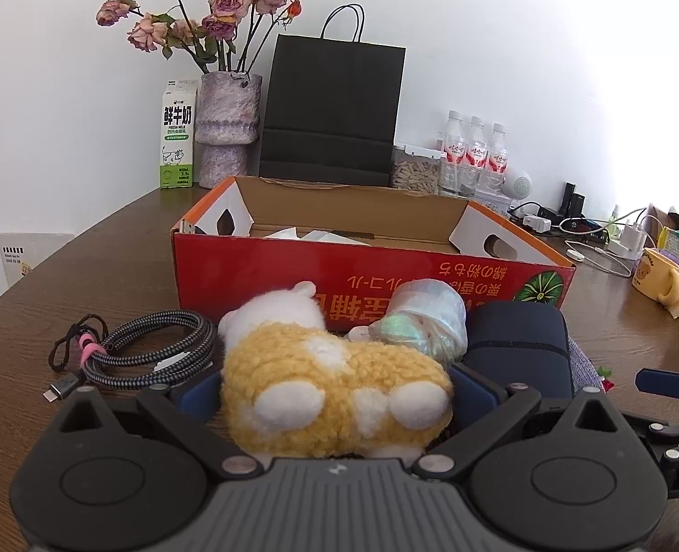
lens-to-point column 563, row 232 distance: 681 millimeters
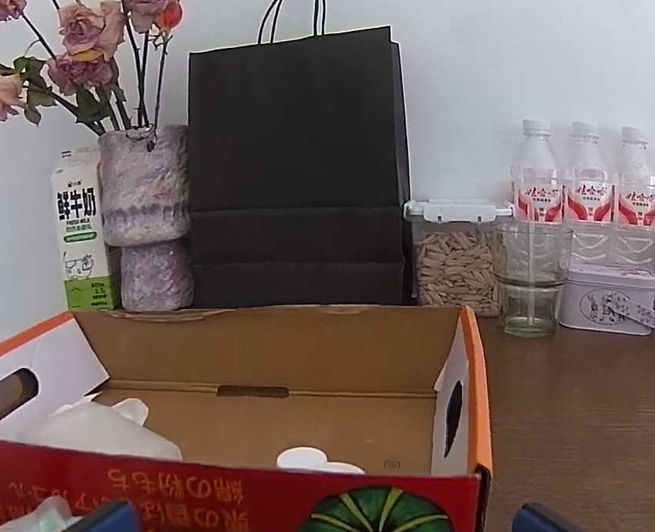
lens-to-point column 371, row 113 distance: 609 millimeters
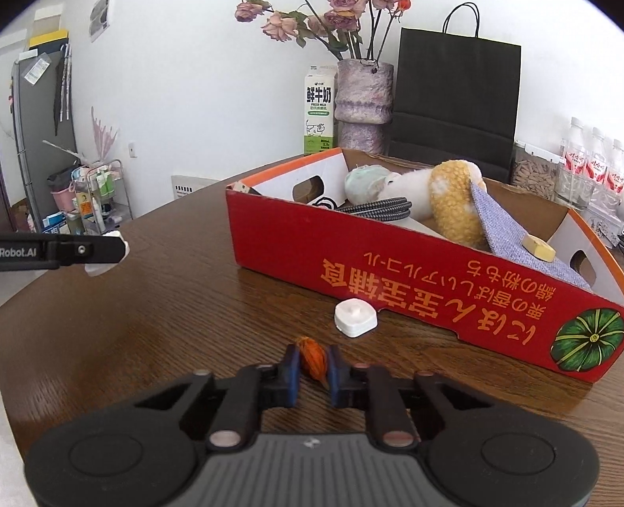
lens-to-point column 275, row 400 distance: 86 millimeters
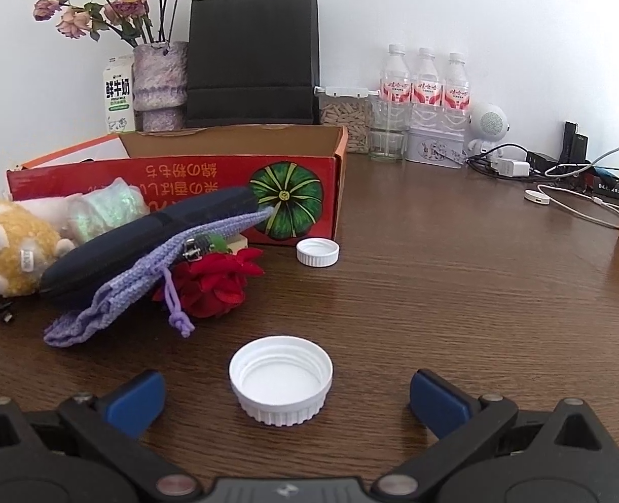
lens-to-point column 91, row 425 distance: 65 millimeters
